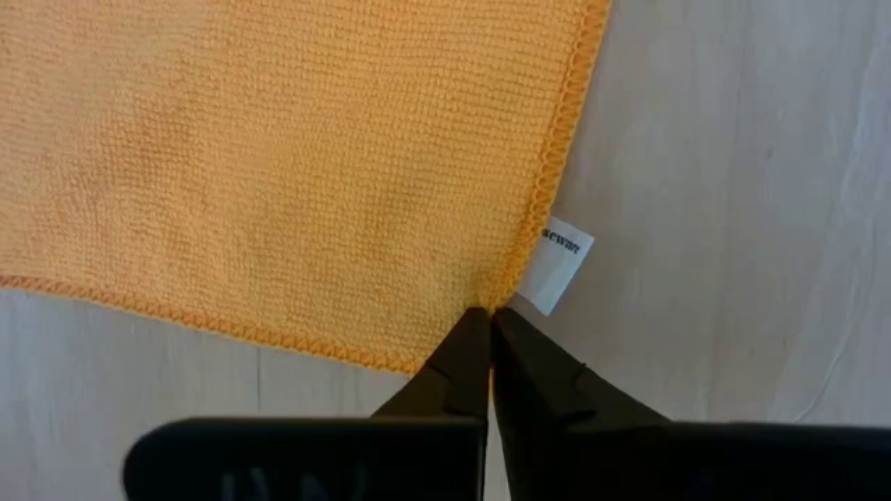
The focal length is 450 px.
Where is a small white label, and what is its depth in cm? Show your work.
Location: (556, 267)
Edge pixels: (534, 305), (573, 226)
Size in the image = √((573 - 534)² + (305 - 226)²) = 88 px
Real size ≈ 2.1 cm
Depth = focal length × real size / size in the image = 450 × 2.1 / 88 = 10.7 cm
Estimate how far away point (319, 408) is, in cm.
11.9
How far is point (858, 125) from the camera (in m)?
0.093
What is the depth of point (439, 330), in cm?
11.0
